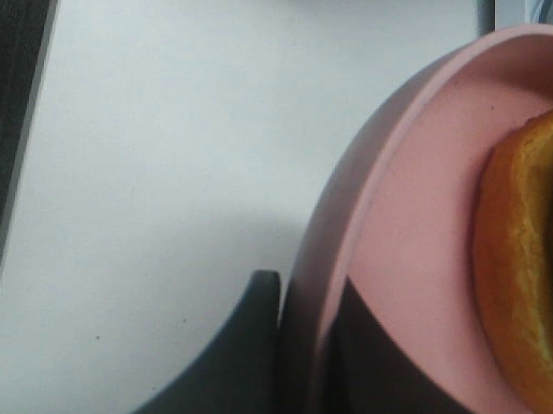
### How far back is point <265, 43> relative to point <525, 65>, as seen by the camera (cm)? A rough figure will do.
17 cm

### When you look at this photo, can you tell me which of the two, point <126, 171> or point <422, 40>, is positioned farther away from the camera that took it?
Point <422, 40>

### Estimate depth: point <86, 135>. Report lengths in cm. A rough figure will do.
25 cm

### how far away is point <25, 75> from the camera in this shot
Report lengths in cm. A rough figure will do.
26 cm

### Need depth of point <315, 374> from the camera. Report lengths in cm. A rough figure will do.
9 cm

